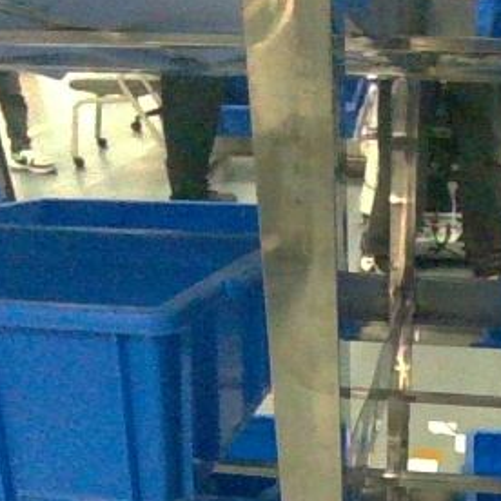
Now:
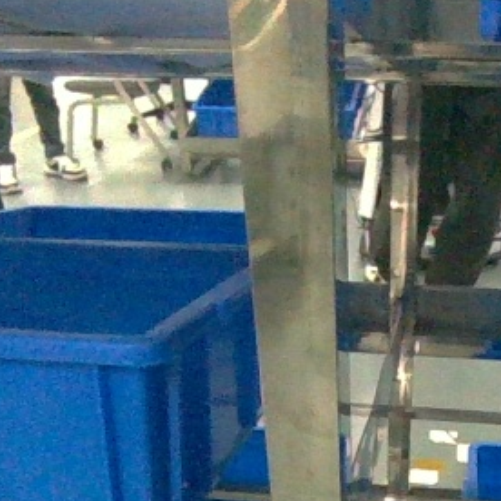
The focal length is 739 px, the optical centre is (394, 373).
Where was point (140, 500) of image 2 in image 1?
[154, 463]
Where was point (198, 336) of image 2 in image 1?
[210, 311]
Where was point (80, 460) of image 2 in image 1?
[99, 424]
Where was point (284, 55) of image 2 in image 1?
[291, 51]
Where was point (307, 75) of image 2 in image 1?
[312, 70]
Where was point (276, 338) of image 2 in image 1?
[283, 301]
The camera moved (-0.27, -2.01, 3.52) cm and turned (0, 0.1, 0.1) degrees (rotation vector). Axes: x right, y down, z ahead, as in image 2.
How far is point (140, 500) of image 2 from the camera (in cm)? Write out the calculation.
In image 1: (154, 463)
Lens distortion: small
With the camera's turn undone = (154, 463) rotated by (0, -0.1, -0.1) degrees = (153, 463)
Shift in y = 463 - 500 = -37 px
Pixels from centre = 463 - 373 = 90 px
Depth = (focal length × move down - pixels from centre × move ahead) / shift = (739 × (-2.01) - 90 × 3.52) / (-37) = (-1485.39 - 316.8) / (-37) = -1802.19 / (-37) = 48.7 cm
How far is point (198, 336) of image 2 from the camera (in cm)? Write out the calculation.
In image 1: (210, 311)
Lens distortion: small
With the camera's turn undone = (210, 311) rotated by (0, -0.1, -0.1) degrees = (209, 311)
Shift in y = 311 - 336 = -25 px
Pixels from centre = 311 - 373 = -62 px
Depth = (focal length × move down - pixels from centre × move ahead) / shift = (739 × (-2.01) - (-62) × 3.52) / (-25) = (-1485.39 - (-218.24)) / (-25) = -1267.15 / (-25) = 50.7 cm
